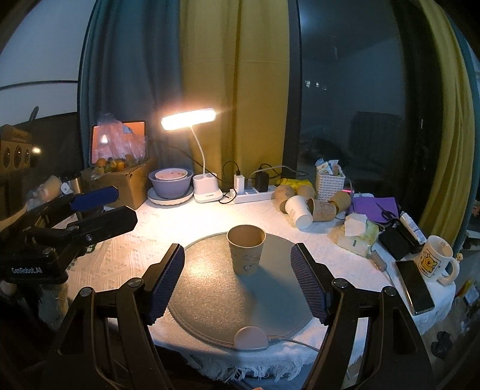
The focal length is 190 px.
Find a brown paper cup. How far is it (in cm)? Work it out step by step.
Pixel: (245, 238)
Edges: (246, 224), (246, 275)
Apparent size = 275 - 224 = 51 px
Real size ≈ 10.0 cm
Distance from the camera = focal length · real size / apparent size = 190 · 10.0 / 51 = 37.3 cm
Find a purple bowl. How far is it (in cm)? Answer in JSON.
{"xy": [174, 188], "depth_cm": 59.5}
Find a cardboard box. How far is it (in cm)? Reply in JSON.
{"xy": [132, 183], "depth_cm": 52.2}
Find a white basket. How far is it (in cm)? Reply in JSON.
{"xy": [327, 184], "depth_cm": 58.7}
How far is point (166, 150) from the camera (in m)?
0.686
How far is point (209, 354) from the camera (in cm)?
19.4
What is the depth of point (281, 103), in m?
0.551
